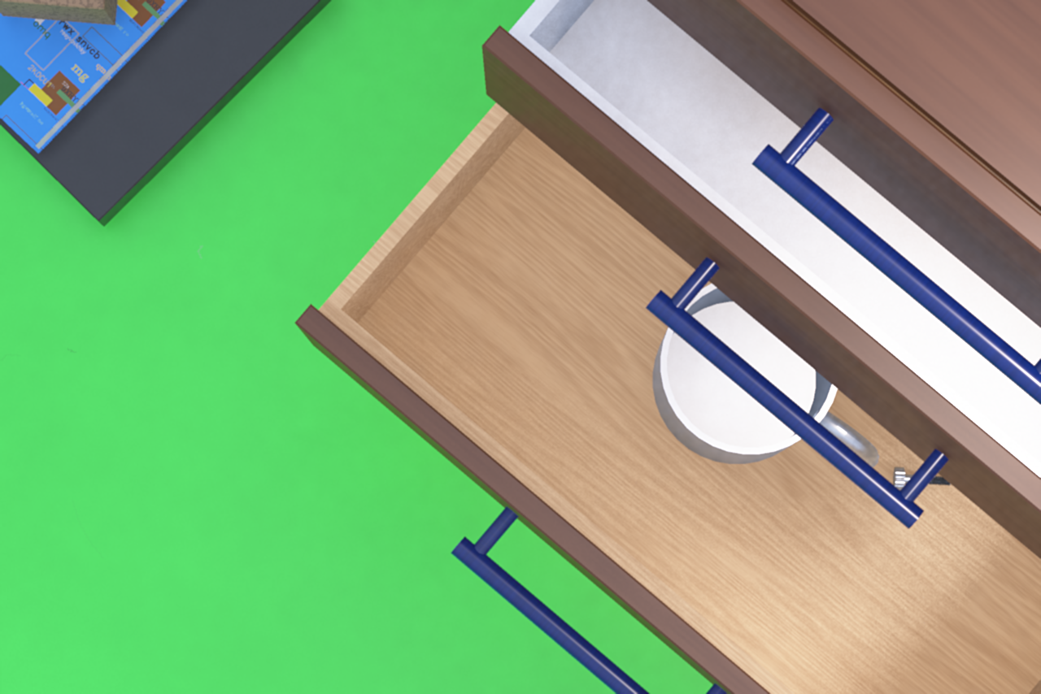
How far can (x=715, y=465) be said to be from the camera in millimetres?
1575

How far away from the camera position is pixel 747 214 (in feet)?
4.746

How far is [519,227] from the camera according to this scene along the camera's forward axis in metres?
1.586

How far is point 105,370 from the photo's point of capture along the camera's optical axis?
1.729 metres

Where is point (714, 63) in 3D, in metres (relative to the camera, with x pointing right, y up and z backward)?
(0.092, 0.135, -1.453)

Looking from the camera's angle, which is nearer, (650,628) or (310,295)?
(650,628)

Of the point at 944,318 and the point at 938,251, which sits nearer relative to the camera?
the point at 944,318

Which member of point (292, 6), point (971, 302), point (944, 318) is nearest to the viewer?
point (944, 318)

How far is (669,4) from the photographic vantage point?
128.8cm

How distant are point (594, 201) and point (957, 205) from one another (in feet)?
1.301

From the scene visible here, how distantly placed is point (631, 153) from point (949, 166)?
0.603ft

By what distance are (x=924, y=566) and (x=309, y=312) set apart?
1.157 ft

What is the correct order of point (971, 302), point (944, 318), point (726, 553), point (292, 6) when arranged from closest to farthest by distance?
point (944, 318) < point (971, 302) < point (726, 553) < point (292, 6)

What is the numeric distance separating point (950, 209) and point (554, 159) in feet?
1.287

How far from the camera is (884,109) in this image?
1184 mm

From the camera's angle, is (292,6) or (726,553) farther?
(292,6)

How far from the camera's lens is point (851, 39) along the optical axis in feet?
3.862

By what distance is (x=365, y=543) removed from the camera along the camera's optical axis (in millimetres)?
1720

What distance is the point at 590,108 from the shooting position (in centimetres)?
132.4

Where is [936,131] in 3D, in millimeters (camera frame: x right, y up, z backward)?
(161, 84, -1184)

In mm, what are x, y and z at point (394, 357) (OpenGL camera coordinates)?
(-61, -5, -1478)

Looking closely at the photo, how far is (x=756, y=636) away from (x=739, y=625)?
0.034 feet

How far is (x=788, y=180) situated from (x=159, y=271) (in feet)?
1.919
